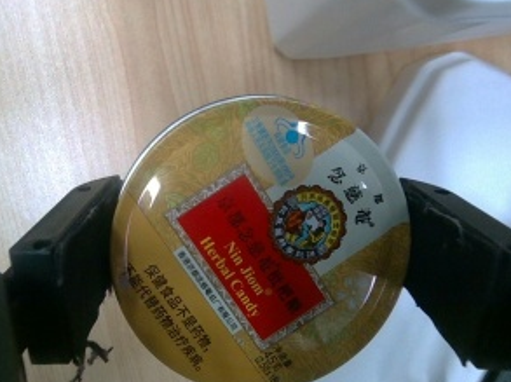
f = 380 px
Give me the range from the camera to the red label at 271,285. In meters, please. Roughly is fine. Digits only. 0.08
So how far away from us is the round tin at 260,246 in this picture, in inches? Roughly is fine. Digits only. 3
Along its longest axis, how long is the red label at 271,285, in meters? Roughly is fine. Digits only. 0.03
